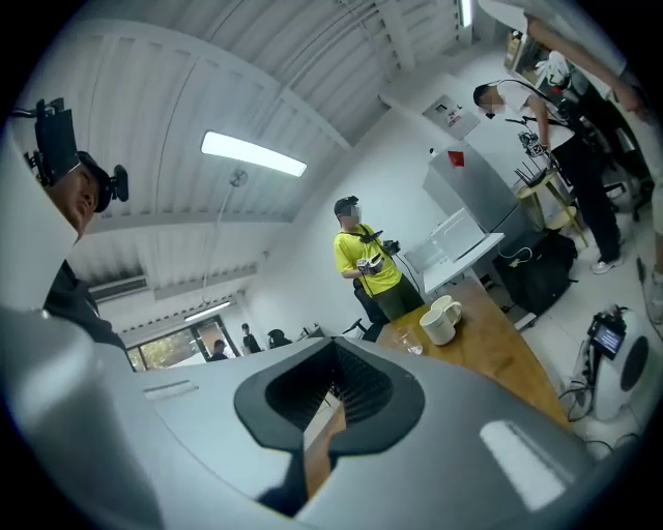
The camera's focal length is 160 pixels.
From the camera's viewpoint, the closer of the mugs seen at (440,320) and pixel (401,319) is the mugs seen at (440,320).
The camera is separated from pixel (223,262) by 282.9 centimeters.
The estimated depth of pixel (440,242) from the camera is 94.9 centimeters.
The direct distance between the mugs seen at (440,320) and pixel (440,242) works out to 74.3 centimeters.
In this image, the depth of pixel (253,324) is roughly 425.1 centimeters.
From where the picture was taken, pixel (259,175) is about 183.2 centimeters away.
